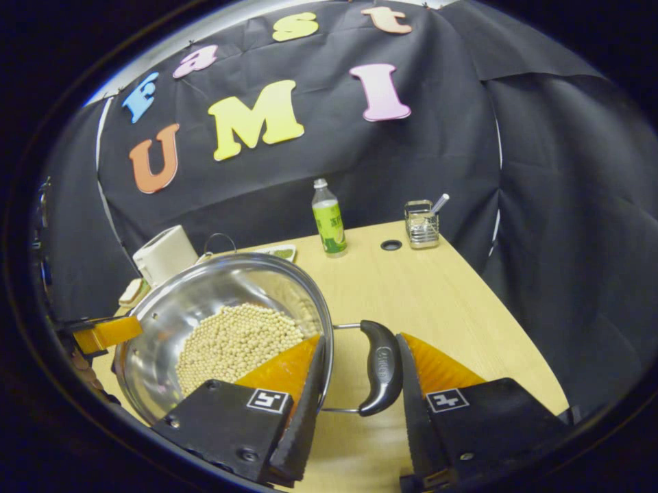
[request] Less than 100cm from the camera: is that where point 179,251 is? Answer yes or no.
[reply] yes
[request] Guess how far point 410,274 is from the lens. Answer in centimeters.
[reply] about 42.3cm
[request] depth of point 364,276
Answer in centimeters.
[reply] about 45.7cm
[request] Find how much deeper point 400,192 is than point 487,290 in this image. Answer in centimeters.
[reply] about 44.3cm
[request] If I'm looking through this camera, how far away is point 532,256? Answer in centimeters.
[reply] about 55.9cm
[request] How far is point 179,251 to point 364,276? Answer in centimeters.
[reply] about 63.3cm
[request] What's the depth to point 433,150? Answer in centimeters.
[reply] about 66.9cm
